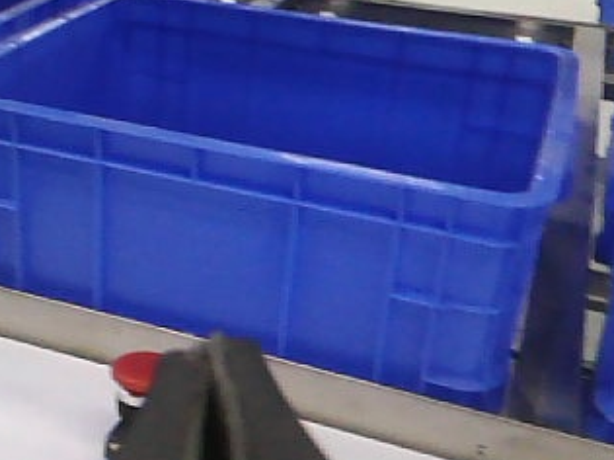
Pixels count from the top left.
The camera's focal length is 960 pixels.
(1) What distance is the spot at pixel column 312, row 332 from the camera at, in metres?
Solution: 0.638 metres from the camera.
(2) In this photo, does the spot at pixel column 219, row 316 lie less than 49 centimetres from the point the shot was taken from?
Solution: No
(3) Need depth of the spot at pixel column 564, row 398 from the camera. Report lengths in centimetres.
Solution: I'd estimate 63.9 centimetres.
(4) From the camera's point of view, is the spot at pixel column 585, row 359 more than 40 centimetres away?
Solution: Yes
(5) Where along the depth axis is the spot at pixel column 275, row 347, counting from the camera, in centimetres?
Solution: 65.1 centimetres, roughly.
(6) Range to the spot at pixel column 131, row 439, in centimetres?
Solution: Depth: 9.1 centimetres.
